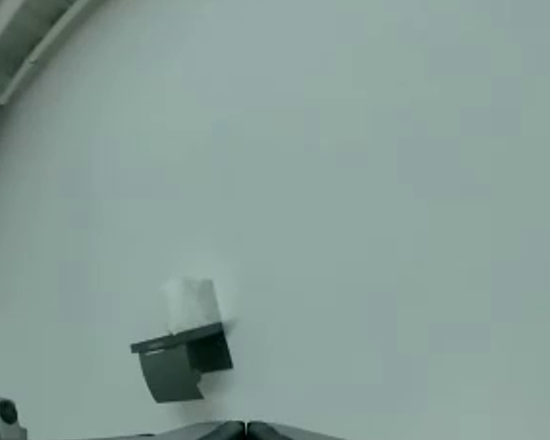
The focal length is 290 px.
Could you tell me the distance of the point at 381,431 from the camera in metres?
0.419

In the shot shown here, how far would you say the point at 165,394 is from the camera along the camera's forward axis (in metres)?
0.486

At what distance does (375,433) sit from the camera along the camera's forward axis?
42.1 centimetres

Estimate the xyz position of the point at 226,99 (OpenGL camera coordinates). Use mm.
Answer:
(-111, 293, -691)

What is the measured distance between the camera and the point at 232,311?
1.875ft

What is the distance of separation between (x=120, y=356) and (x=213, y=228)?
1.477ft

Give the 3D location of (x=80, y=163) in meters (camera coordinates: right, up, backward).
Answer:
(-0.663, 0.221, -0.890)

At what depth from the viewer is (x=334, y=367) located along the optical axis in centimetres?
47.7

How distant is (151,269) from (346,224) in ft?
1.553

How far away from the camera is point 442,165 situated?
49.0 centimetres

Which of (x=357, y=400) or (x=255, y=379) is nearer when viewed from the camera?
(x=357, y=400)

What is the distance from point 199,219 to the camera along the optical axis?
2.129ft

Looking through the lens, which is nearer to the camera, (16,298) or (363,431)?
(363,431)

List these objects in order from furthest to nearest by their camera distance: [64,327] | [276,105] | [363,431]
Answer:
[64,327]
[276,105]
[363,431]

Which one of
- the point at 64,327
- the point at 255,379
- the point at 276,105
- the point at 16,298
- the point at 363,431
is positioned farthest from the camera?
the point at 16,298

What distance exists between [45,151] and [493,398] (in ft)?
5.255

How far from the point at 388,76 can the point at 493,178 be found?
274mm

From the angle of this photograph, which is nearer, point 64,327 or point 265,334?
point 265,334

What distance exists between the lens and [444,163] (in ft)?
1.607

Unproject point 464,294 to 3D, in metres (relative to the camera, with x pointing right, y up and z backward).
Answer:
(0.317, -0.111, -0.433)

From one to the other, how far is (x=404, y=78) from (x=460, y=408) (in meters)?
0.609

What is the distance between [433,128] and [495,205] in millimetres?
173

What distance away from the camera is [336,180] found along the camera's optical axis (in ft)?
1.813
